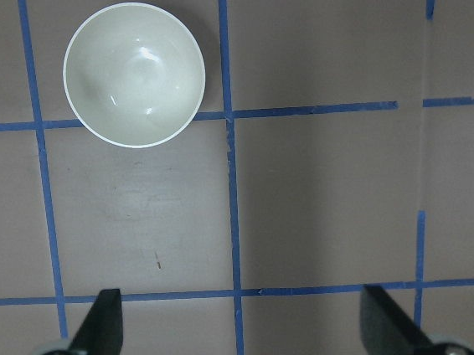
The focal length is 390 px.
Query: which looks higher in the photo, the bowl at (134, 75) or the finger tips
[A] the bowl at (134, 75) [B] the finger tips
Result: A
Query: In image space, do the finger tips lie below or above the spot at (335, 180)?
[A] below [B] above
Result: A
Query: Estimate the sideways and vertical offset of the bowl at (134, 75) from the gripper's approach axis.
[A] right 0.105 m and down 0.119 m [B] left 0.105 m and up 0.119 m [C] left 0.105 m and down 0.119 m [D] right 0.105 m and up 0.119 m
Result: B
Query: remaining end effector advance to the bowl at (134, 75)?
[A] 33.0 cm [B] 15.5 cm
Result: A
